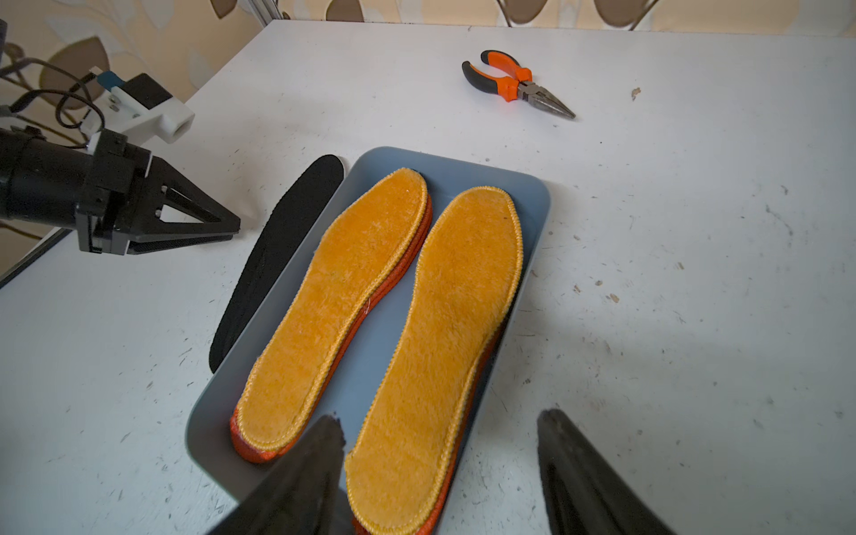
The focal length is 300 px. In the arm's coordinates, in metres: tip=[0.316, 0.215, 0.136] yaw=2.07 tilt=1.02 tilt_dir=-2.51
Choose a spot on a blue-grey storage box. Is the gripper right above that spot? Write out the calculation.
Blue-grey storage box: pixel (533, 185)
Going straight down, the gripper lands at: (473, 444)
Error right in the picture: about 0.062 m
Error up in the picture: about 0.172 m
Picture right, in the arm's axes = (cos(yaw), sin(yaw)) = (cos(2.07), sin(2.07)) = (-0.479, 0.878)
Picture up, in the arm's axes = (-sin(yaw), cos(yaw)) = (-0.878, -0.479)
Move = error right * picture right + error up * picture up = 0.062 * (-0.479, 0.878) + 0.172 * (-0.878, -0.479) = (-0.181, -0.028) m
Goal = tip + move = (0.316, 0.215) + (-0.181, -0.028) = (0.135, 0.187) m
Length of the move = sqrt((-0.181)^2 + (-0.028)^2) = 0.183 m
Lined up (within 0.02 m)? 0.183 >= 0.02, so no
